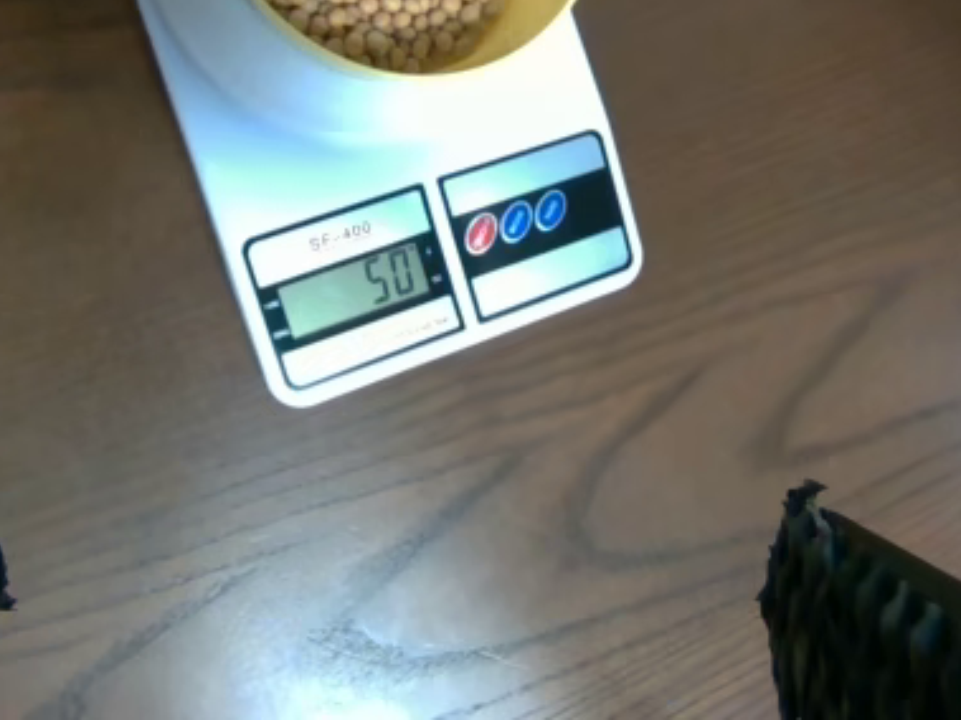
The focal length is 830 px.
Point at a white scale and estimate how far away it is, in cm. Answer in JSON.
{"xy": [419, 201], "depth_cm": 29.4}
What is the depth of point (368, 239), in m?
0.290
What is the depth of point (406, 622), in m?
0.304
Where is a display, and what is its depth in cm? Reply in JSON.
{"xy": [368, 285], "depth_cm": 29.0}
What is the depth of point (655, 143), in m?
0.341
